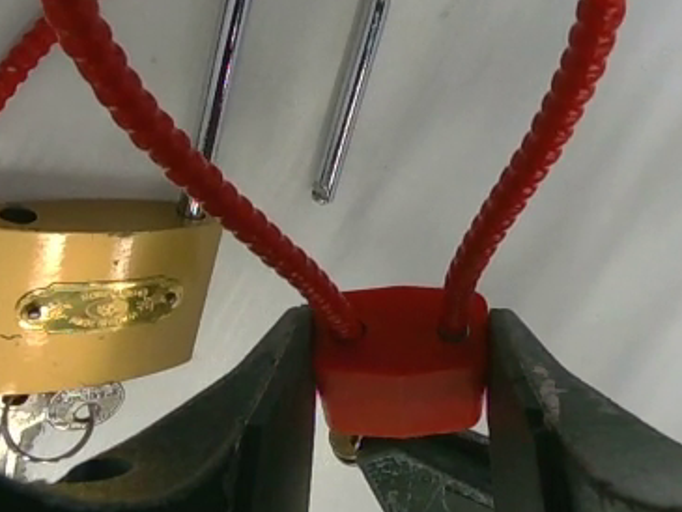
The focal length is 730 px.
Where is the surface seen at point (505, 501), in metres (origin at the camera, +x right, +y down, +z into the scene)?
(0.026, 0.038, 0.113)

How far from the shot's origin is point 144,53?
0.168 metres

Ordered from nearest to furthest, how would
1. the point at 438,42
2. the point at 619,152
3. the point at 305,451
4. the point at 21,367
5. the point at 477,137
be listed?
the point at 305,451 < the point at 21,367 < the point at 438,42 < the point at 477,137 < the point at 619,152

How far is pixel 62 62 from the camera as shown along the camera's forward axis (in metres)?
0.161

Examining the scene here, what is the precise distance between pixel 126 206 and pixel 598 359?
0.262m

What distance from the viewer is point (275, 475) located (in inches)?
3.76

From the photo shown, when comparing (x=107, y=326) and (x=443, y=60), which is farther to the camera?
(x=443, y=60)

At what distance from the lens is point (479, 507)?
16.3 centimetres

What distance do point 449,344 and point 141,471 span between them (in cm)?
6.7

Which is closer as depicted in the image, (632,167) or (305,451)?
(305,451)

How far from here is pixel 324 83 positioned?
195 millimetres

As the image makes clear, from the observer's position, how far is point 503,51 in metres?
0.221

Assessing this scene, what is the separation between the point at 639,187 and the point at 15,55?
242 millimetres

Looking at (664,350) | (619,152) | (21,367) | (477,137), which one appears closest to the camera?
(21,367)

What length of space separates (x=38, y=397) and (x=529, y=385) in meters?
0.141

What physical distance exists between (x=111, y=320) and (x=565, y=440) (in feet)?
0.419

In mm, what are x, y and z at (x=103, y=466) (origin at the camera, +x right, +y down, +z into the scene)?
(-25, 22, 79)

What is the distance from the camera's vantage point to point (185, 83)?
6.94 inches

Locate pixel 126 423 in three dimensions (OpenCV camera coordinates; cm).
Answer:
(-6.3, 4.9, 22.3)

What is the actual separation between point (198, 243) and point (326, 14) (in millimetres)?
66

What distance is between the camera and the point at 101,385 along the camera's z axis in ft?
0.657

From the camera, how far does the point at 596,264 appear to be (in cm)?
31.1
